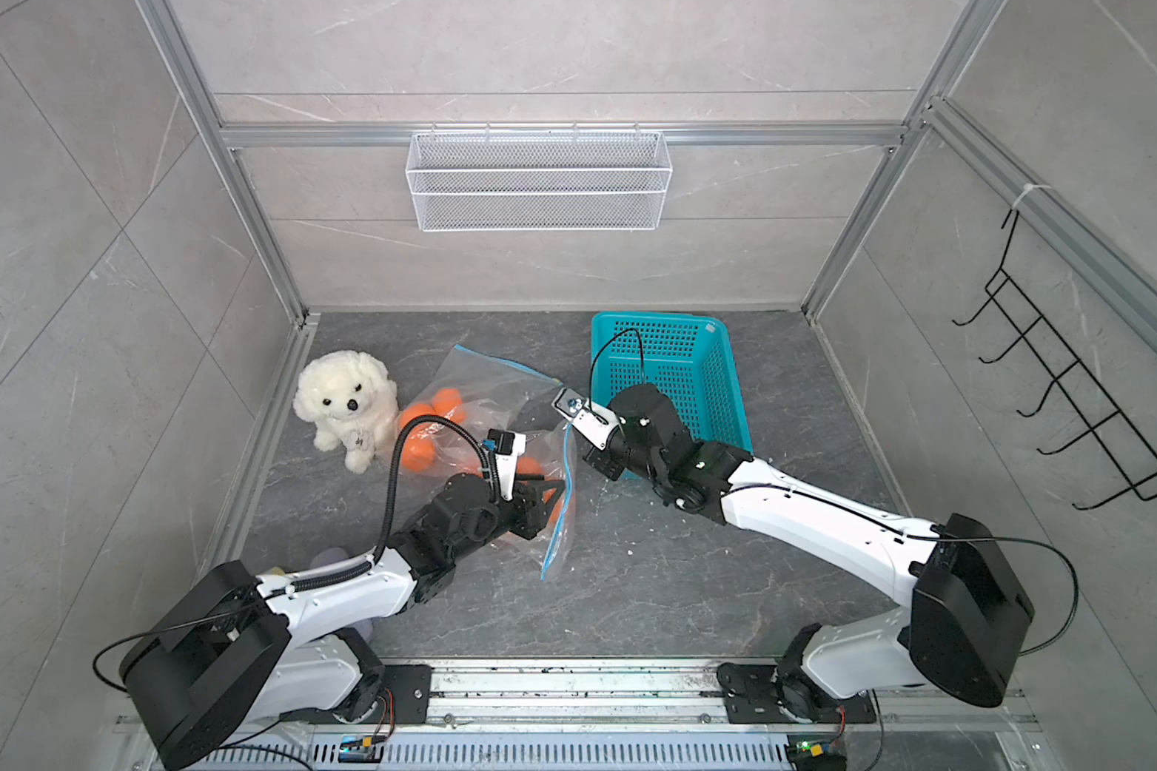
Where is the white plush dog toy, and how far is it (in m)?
(350, 397), 0.861 m
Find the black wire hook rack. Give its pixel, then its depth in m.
(1149, 478), 0.587 m
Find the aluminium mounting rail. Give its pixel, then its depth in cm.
(654, 696), 76.2 cm
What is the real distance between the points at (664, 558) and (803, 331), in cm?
63.8
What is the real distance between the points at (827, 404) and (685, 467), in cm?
62.5
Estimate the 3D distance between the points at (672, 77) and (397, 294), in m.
0.72
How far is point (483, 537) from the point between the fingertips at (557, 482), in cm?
16.1
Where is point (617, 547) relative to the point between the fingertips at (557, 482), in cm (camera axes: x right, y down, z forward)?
10.3, 12.6, 7.5
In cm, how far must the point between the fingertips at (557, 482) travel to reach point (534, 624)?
21.7
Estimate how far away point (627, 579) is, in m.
0.86
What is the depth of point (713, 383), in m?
1.03
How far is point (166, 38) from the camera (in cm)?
80.3
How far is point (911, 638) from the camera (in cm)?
45.0
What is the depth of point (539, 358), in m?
1.14
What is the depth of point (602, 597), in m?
0.84
